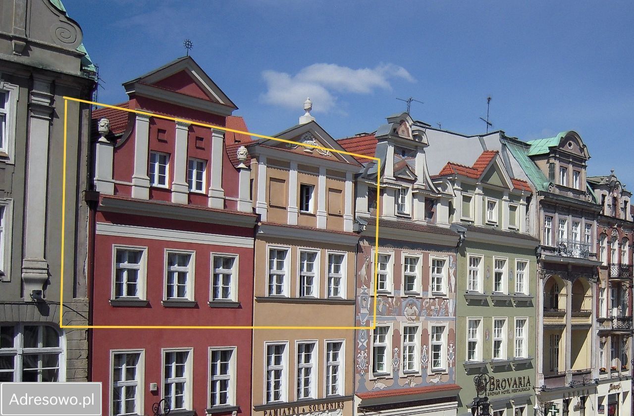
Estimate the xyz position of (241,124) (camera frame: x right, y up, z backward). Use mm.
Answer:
(-3174, 3540, -34531)

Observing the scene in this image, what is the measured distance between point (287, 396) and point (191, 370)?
4370mm

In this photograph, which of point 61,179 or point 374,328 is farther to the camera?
point 374,328

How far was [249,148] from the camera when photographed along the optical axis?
28.4 metres

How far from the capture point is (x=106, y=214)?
78.9ft

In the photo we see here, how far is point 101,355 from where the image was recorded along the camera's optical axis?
2375 centimetres

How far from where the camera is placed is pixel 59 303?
2278 centimetres

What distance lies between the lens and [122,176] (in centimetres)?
2453

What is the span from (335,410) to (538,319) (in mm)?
15336

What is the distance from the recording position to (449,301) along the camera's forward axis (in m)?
35.7

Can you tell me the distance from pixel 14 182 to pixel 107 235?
10.4ft

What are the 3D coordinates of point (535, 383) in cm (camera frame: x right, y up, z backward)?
(1093, -878, -4091)

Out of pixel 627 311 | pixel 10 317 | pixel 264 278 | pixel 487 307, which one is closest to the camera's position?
pixel 10 317

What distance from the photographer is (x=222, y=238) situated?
27156 millimetres

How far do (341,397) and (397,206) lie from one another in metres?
8.26

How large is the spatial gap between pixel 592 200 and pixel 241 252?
26686 mm

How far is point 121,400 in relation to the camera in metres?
24.2

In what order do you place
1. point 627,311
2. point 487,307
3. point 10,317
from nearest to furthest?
point 10,317, point 487,307, point 627,311

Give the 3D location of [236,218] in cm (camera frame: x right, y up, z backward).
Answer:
(-270, -35, -2736)

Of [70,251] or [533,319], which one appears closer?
[70,251]

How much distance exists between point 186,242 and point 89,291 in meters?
3.75

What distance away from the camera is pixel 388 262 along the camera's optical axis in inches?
1304
